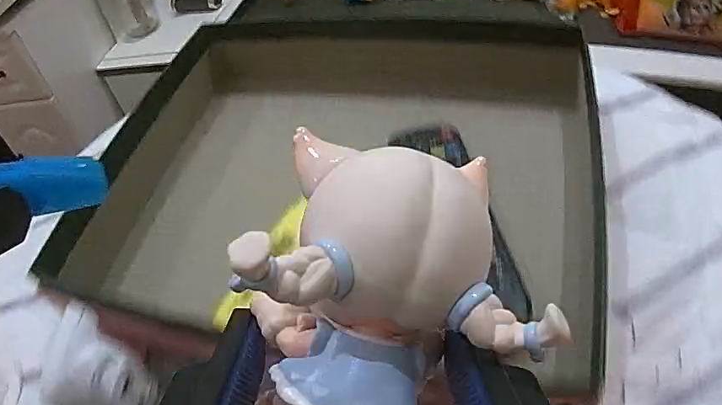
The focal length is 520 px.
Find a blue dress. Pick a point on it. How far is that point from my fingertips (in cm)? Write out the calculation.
Where the fingertips would meet: at (355, 337), depth ≈ 12.9 cm
Blue dress: at (353, 386), depth ≈ 9.4 cm
Ahead = object depth - fingertip depth = 9.4 - 12.9 = -3.5 cm
Right of the fingertips ≈ -0.1 cm
Down from the fingertips ≈ 0.0 cm
Distance = √(ahead² + right² + down²) = √((-3.5)² + (-0.1)² + 0.0²) = 3.5 cm
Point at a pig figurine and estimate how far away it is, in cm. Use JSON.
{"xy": [391, 261], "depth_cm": 9.0}
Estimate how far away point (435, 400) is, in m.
0.201
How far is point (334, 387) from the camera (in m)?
0.094
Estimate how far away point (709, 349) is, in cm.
20.3
